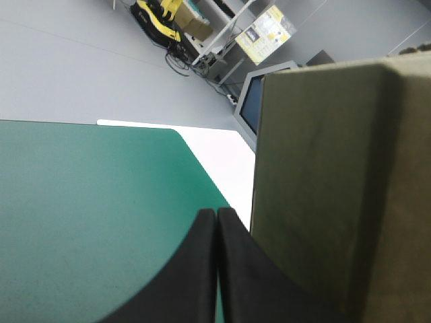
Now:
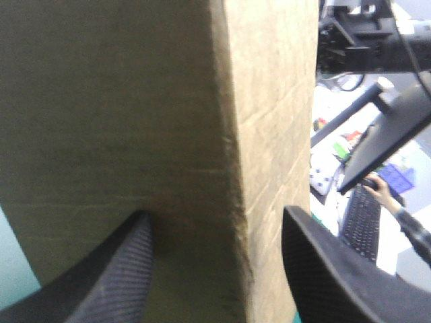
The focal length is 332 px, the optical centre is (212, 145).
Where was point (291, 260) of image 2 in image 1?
on the gripper
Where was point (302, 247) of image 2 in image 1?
on the gripper
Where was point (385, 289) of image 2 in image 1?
on the gripper
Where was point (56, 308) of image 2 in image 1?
on the gripper
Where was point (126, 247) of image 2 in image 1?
on the gripper
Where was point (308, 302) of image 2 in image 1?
on the gripper
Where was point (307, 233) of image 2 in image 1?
on the gripper
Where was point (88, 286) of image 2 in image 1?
on the gripper
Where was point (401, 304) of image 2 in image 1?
on the gripper
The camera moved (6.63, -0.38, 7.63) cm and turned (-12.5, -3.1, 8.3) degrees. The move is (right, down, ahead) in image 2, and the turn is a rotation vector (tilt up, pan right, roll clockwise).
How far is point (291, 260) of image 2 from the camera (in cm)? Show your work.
Same point in image 1: it moves with the camera, so can't triangulate
Depth by eye ≈ 10.7 cm
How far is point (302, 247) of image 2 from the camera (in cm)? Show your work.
Same point in image 1: it moves with the camera, so can't triangulate
Depth by eye ≈ 9.6 cm
